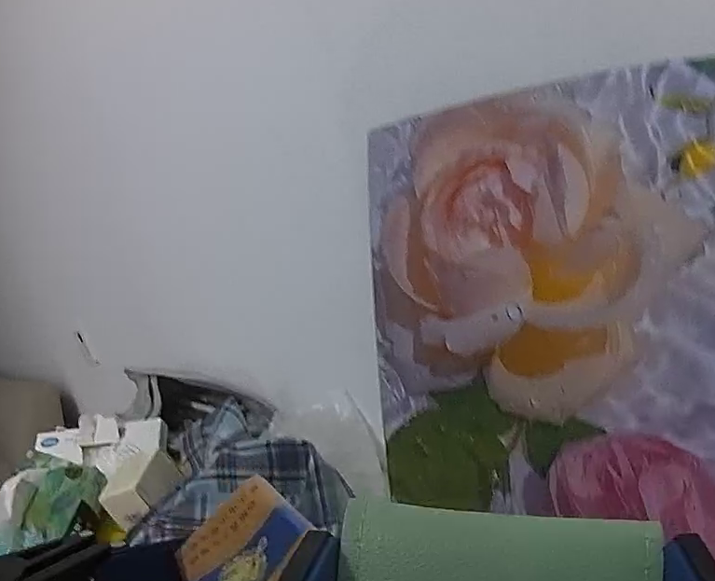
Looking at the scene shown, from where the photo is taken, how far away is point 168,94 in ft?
1.86

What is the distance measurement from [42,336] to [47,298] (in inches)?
7.39

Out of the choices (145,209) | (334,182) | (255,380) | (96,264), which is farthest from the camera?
(96,264)

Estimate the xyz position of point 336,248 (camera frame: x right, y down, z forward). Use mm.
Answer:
(-17, -34, 461)

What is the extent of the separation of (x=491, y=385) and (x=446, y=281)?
0.214 feet

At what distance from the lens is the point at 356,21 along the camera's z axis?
0.38 m

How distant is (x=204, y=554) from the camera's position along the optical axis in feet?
0.66

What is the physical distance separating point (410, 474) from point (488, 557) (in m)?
0.27

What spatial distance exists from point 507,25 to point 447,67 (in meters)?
0.05

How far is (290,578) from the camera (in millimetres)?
93

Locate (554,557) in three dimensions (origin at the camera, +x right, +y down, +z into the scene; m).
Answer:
(0.037, 0.051, 0.097)

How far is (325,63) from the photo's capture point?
413 millimetres

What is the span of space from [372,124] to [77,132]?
1.891ft

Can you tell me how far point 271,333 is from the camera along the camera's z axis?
562mm

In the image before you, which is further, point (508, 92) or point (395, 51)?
point (395, 51)

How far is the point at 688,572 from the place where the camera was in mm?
80

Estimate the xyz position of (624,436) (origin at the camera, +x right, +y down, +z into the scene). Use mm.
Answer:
(126, 68, 245)

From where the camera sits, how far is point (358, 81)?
397mm

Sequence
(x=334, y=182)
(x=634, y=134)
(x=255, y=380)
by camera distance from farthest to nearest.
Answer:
(x=255, y=380) → (x=334, y=182) → (x=634, y=134)

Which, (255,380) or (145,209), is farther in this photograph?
(145,209)

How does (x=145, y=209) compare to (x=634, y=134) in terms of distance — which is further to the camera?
(x=145, y=209)

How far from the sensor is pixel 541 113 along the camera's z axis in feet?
0.90

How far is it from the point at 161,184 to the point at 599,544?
62.0 centimetres
